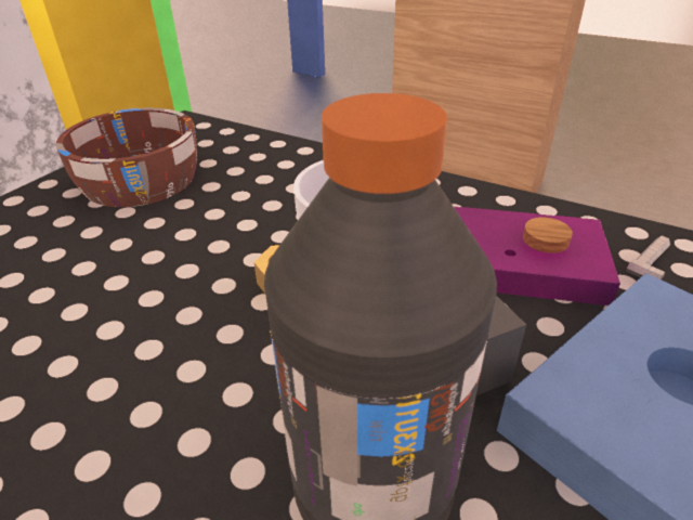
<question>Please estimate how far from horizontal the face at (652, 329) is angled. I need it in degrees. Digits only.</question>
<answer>0</answer>
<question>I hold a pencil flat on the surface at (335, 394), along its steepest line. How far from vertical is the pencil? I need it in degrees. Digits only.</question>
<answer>1</answer>
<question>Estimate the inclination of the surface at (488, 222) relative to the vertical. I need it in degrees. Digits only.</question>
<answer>90</answer>
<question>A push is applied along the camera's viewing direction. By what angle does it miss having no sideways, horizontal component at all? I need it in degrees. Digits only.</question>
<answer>53</answer>
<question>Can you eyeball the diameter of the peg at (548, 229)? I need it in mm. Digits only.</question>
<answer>28</answer>
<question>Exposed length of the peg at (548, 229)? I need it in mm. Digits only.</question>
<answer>8</answer>
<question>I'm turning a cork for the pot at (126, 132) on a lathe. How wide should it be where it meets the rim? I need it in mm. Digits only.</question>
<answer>92</answer>
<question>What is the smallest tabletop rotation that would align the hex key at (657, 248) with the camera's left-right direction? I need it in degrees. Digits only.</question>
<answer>43</answer>
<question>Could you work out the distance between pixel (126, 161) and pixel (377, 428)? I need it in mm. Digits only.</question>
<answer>301</answer>
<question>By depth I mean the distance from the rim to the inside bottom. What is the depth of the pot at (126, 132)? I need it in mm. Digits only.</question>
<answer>37</answer>
